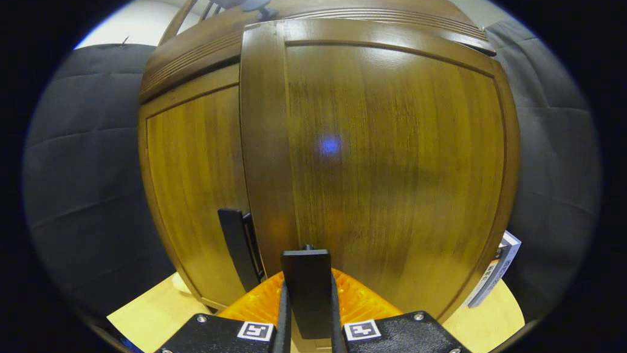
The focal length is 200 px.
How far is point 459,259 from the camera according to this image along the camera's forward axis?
150 millimetres

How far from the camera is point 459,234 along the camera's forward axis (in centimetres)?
14.5

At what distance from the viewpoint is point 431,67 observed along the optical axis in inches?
4.59

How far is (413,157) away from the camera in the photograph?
0.14 m

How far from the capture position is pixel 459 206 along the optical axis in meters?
0.14

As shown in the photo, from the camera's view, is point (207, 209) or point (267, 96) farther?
point (207, 209)

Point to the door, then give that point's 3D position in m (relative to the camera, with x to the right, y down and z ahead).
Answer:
(382, 163), at (0.055, -0.012, 0.147)

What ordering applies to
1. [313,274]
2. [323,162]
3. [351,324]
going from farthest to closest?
[323,162], [313,274], [351,324]

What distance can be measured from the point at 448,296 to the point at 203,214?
1.170 feet

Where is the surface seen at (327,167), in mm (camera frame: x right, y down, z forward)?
(11, -8, 156)

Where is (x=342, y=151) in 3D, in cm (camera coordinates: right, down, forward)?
(2.3, -2.2, 15.1)

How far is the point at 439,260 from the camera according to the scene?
155 millimetres

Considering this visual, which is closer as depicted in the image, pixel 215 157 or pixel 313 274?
pixel 313 274

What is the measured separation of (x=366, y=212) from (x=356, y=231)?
0.02 metres

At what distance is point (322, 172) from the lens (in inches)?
6.21

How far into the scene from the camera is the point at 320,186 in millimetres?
161

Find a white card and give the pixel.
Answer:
(494, 269)

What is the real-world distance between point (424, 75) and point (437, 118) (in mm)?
44

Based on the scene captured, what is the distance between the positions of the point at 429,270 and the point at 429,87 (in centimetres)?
20.3
